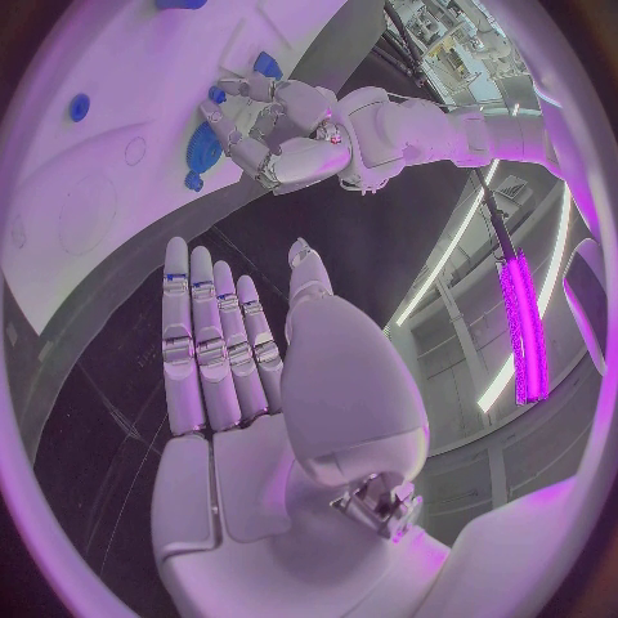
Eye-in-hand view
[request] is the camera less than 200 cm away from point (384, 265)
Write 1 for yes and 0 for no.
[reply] 1
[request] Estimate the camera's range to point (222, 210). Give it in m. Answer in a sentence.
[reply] Point (222, 210) appears at a camera distance of 0.36 m.
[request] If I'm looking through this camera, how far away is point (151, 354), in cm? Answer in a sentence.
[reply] Seen from the camera, point (151, 354) lies at a depth of 54 cm.
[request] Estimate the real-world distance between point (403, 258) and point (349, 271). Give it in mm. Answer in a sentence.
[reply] Point (349, 271) lies at a distance from point (403, 258) of about 367 mm.
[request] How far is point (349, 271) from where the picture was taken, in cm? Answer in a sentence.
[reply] Looking through the camera, point (349, 271) is about 103 cm away.
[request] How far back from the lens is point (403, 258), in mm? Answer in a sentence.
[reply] The range from the camera to point (403, 258) is 982 mm.
